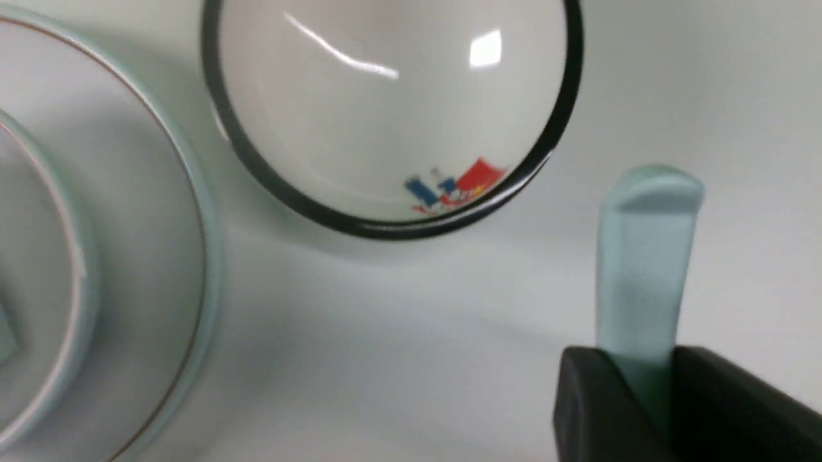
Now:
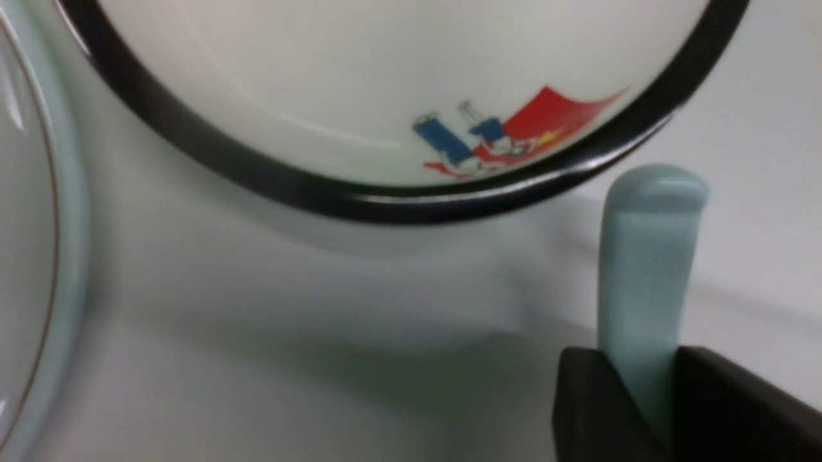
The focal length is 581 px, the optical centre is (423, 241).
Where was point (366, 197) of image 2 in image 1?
[378, 227]
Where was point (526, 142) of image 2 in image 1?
[467, 192]
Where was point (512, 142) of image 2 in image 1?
[460, 192]
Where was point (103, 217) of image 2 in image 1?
[223, 245]
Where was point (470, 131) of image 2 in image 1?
[437, 186]
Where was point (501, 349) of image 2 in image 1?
[463, 317]
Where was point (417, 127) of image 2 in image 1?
[407, 185]
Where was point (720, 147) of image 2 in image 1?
[592, 191]
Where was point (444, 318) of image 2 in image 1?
[428, 299]
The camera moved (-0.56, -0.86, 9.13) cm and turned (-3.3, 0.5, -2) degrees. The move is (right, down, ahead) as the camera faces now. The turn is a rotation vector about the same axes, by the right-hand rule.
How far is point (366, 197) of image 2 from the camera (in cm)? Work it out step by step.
In image 1: (378, 227)
Lens distortion: small
Corrected for the turn = (378, 227) rotated by (3.3, -0.5, 2) degrees = (374, 192)
Parallax in x = 374 − 366 = 8 px, too small to triangulate
Estimated depth ≈ 9.2 cm
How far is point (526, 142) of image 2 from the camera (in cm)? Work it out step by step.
In image 1: (467, 192)
Lens distortion: small
Corrected for the turn = (467, 192) rotated by (3.3, -0.5, 2) degrees = (464, 160)
Parallax in x = 464 − 526 = -62 px
Pixels from centre = 464 − 423 = 41 px
Depth = (focal length × move right − pixels from centre × move ahead) / parallax = (581 × (-0.56) − 41 × 9.13) / (-62) = (-325.36 − 374.33) / (-62) = -699.69 / (-62) = 11.3 cm
